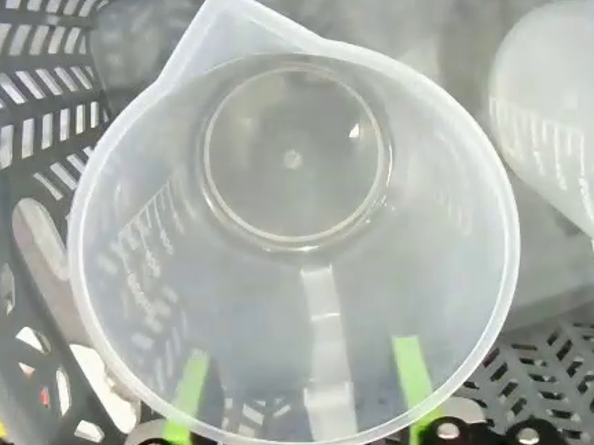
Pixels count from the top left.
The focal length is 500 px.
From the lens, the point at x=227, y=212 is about 20 centimeters away.
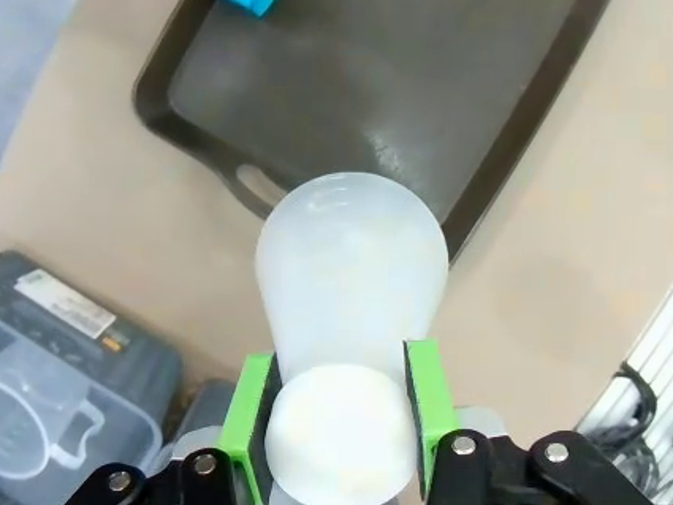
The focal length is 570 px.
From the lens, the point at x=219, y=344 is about 50 centimeters away.
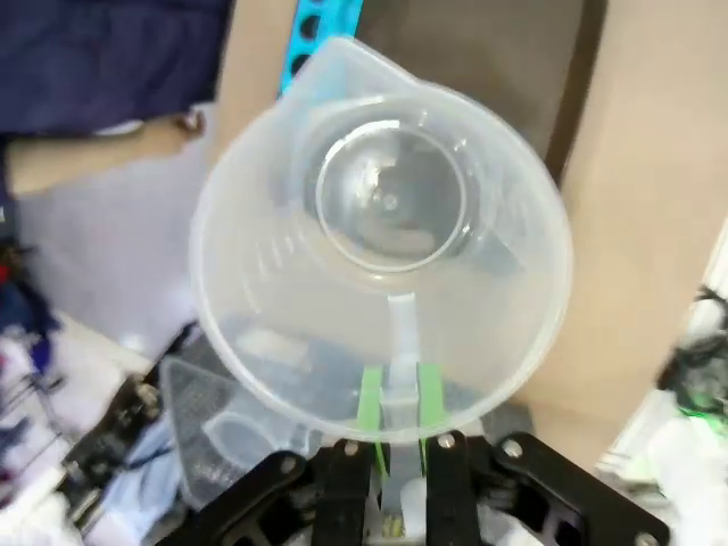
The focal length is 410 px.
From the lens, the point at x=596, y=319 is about 42 centimeters away.
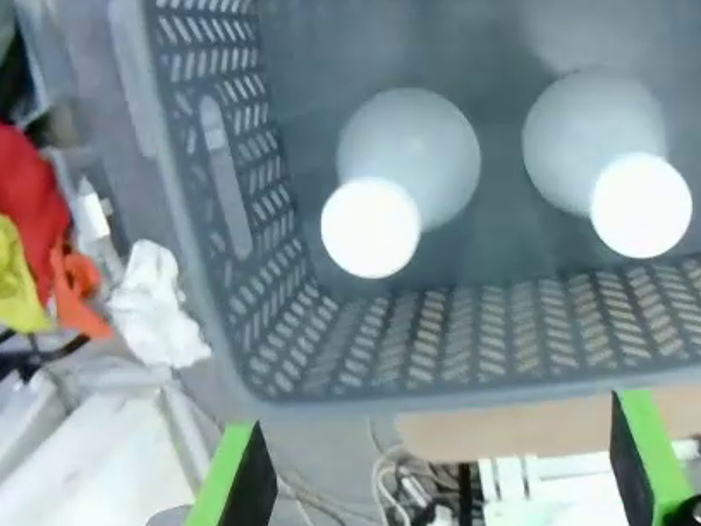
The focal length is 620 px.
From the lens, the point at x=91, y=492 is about 126 centimeters away.
